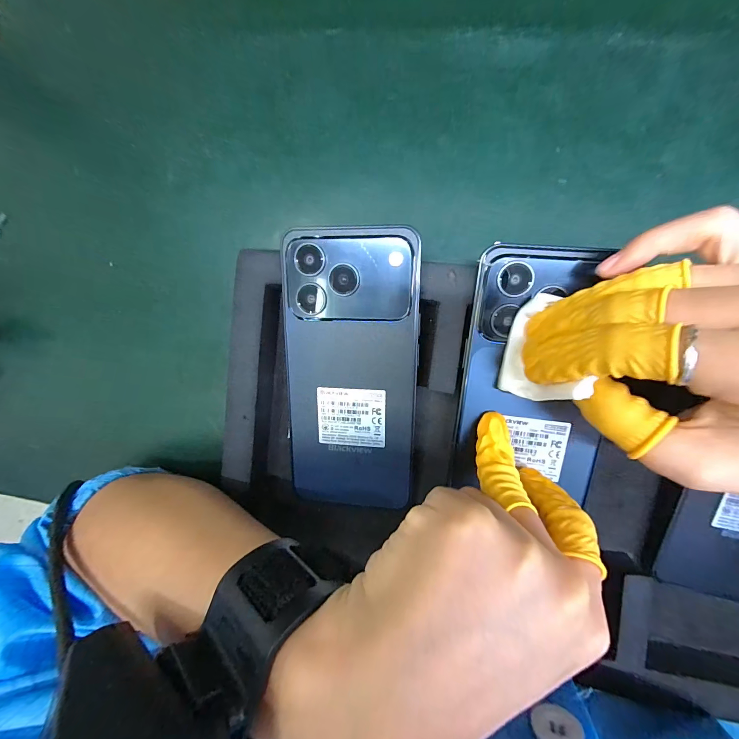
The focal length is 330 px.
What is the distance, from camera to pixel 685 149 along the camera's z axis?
0.187 metres

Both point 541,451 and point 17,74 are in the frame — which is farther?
point 17,74

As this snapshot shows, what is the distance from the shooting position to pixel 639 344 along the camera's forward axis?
0.105 m

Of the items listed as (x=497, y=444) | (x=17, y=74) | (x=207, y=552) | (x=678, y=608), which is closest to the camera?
(x=207, y=552)

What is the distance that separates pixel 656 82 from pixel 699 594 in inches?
11.48

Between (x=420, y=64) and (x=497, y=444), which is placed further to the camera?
(x=420, y=64)

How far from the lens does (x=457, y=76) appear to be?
0.657ft

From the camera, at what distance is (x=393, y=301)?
0.175 meters

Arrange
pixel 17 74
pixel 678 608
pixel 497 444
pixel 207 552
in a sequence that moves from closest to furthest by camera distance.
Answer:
pixel 207 552 < pixel 497 444 < pixel 678 608 < pixel 17 74

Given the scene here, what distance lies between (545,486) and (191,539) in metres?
0.166

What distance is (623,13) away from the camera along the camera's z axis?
0.184 meters

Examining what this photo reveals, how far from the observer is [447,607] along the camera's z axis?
95mm

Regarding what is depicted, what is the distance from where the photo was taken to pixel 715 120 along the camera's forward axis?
184 mm

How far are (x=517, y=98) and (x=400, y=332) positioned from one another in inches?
6.30

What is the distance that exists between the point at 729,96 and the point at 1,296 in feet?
1.708

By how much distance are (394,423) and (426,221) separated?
12.8 cm

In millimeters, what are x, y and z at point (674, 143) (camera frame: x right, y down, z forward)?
(172, -128, 187)

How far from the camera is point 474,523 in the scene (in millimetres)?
104

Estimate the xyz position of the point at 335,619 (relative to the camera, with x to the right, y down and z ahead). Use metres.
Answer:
(-0.010, 0.077, 0.102)

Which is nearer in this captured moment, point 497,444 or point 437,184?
point 497,444

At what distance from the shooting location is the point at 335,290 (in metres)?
0.177

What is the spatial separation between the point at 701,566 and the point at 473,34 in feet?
1.092

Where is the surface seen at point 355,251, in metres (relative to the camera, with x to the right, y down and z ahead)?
(-0.007, -0.061, 0.172)
